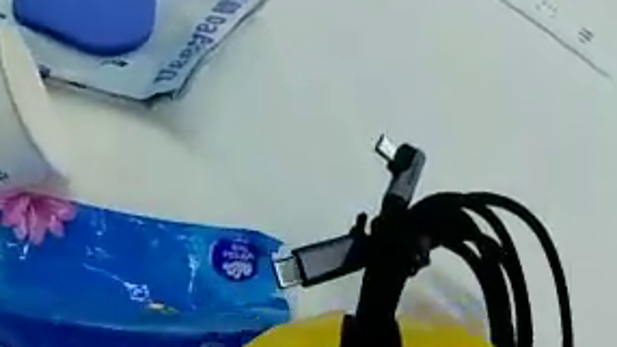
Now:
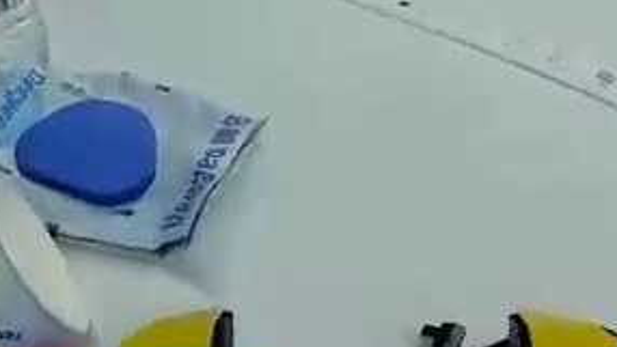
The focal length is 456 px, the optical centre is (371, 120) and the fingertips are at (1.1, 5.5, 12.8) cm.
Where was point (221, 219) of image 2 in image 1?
[211, 81]
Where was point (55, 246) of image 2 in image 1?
[44, 89]
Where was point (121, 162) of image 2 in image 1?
[120, 18]
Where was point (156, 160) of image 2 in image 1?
[154, 20]
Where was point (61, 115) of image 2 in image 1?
out of view
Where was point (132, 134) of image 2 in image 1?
out of view
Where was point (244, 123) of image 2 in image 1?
out of view
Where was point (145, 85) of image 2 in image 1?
out of view
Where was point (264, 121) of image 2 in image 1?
[265, 0]
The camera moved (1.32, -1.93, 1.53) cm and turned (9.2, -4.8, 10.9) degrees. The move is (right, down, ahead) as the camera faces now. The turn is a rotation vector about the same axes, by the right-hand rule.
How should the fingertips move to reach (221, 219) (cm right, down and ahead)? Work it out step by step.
In image 1: (211, 81)
Lens distortion: too large to triangulate
Estimated depth: about 22.2 cm
Right of the camera: about -7.7 cm
Down from the camera: about 5.1 cm
From the fingertips = (right, down, depth) - fingertips = (-7.7, 5.1, 22.2) - (1.1, 5.5, 12.8) = (-8.8, -0.4, 9.4) cm
Between the fingers? no
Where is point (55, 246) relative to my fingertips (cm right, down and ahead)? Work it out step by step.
In image 1: (44, 89)
Lens distortion: too large to triangulate
Estimated depth: about 18.0 cm
Right of the camera: about -15.7 cm
Down from the camera: about 6.3 cm
From the fingertips = (right, down, depth) - fingertips = (-15.7, 6.3, 18.0) - (1.1, 5.5, 12.8) = (-16.8, 0.8, 5.2) cm
Between the fingers? no
